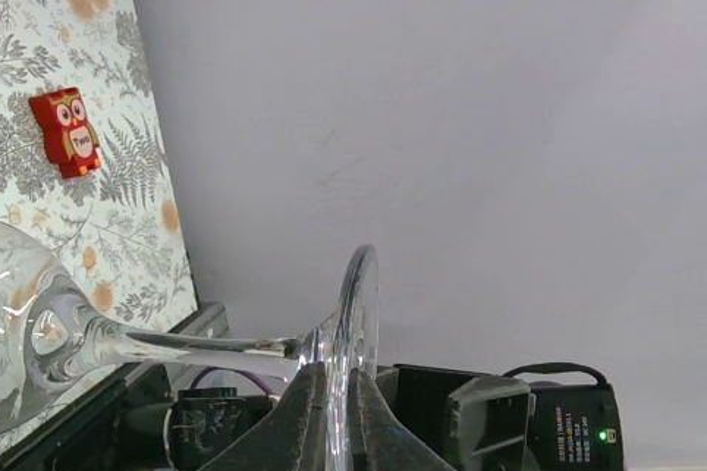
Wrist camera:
the small red owl block at (59, 110) tip-to-tip length: 68 mm.
